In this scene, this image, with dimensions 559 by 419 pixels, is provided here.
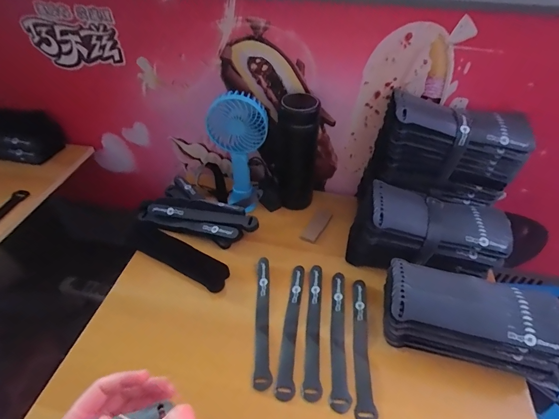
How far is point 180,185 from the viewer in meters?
0.675

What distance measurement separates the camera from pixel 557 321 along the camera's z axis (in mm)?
402

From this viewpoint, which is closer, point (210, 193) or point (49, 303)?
point (210, 193)

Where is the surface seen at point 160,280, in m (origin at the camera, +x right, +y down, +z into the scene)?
(-0.195, 0.117, 0.549)

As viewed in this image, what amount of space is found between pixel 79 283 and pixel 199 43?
3.016 feet

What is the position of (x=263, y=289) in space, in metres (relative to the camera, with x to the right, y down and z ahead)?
(-0.025, 0.124, 0.522)

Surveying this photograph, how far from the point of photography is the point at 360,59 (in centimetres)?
54.2

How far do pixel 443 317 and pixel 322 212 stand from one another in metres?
0.301

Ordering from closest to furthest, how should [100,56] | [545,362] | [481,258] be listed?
[545,362] < [481,258] < [100,56]

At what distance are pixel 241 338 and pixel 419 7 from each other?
542 millimetres

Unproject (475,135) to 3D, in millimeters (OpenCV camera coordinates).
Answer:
(289, -109, 495)

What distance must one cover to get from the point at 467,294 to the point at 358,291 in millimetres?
150

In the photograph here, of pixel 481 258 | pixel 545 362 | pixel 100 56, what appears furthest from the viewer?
pixel 100 56

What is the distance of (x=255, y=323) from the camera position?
48.1 cm

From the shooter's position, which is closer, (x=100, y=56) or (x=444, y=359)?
(x=444, y=359)

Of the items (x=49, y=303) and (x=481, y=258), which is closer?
(x=481, y=258)

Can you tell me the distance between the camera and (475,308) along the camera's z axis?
16.48 inches

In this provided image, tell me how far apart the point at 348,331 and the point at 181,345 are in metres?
0.242

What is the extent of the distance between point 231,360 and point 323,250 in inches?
9.19

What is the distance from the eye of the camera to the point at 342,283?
1.741ft

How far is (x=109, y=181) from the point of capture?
0.940 metres

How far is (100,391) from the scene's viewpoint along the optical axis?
1.001ft

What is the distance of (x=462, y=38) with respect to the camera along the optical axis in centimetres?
50.5
